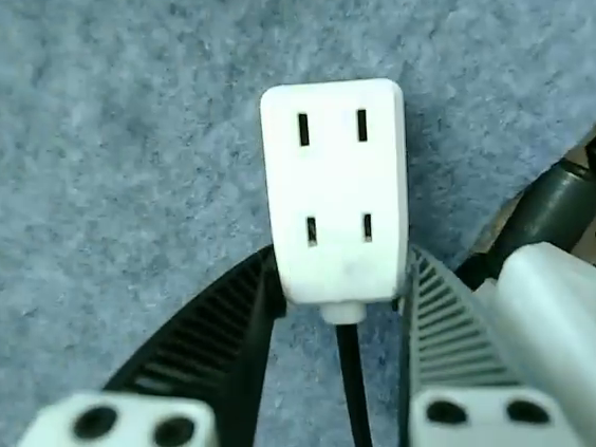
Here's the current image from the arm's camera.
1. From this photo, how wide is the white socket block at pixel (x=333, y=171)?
0.034 meters.
